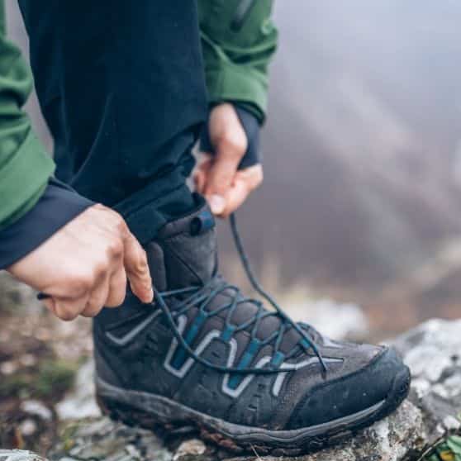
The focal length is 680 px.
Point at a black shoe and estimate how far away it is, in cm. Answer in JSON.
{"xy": [233, 358], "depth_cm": 71.2}
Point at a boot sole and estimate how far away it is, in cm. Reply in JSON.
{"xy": [235, 433], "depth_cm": 69.3}
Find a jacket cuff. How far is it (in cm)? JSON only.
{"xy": [30, 228], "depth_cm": 52.2}
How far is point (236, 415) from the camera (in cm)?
69.5
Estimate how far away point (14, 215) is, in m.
0.516
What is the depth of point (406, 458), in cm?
69.2
